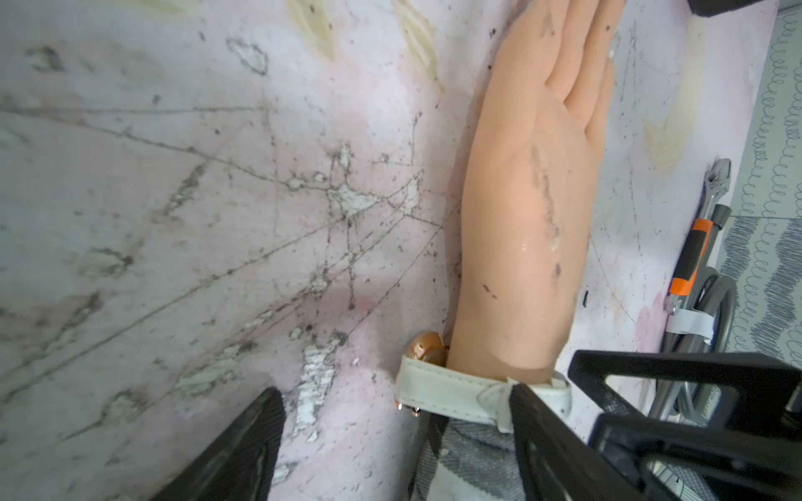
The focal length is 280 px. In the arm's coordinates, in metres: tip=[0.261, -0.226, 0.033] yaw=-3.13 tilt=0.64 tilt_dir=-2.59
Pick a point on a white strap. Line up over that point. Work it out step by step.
White strap: at (689, 320)
Going straight down, the gripper lands at: (366, 369)
Gap right in the picture ≈ 0.397 m
Gap up in the picture ≈ -0.069 m, ignoring height (the point only appears above the landing spot because of the viewpoint)
Picture right, in the arm's axes = (cos(yaw), sin(yaw)) = (cos(-3.13), sin(-3.13)) = (-1.000, -0.012)
Picture up, in the arm's axes = (-sin(yaw), cos(yaw)) = (0.012, -1.000)
Move = gap right · picture right + gap up · picture up = 0.397 · (-1.000, -0.012) + (-0.069) · (0.012, -1.000) = (-0.398, 0.064) m
Goal = tip + move = (0.261, -0.226) + (-0.398, 0.064) = (-0.137, -0.162) m
Length of the move = √((-0.398)² + 0.064²) = 0.403 m
Lined up before the move (within 0.02 m)? 0.403 ≥ 0.02, so no
